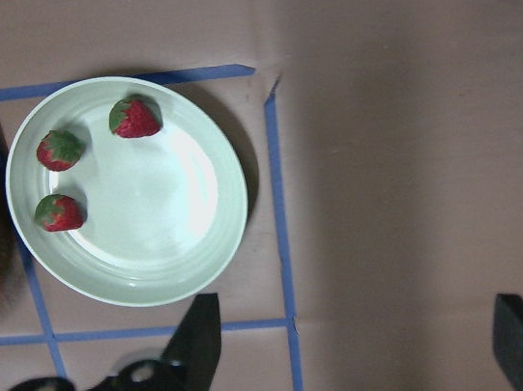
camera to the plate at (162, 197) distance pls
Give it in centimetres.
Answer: 38.6 centimetres
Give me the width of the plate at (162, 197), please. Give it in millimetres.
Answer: 195 millimetres
